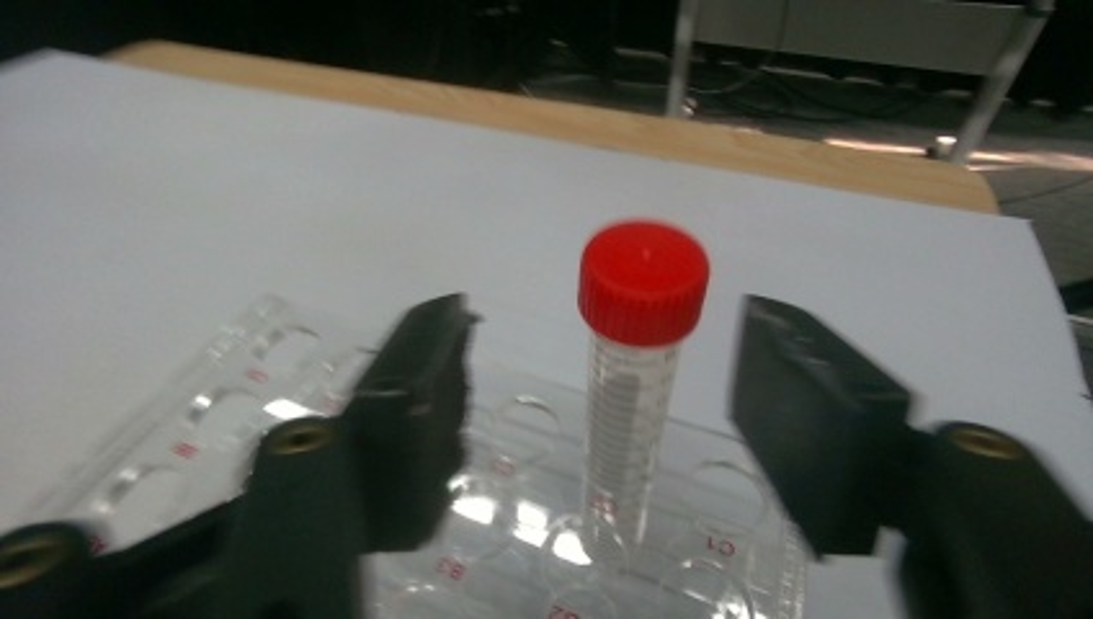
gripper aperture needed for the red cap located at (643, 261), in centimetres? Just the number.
1.9
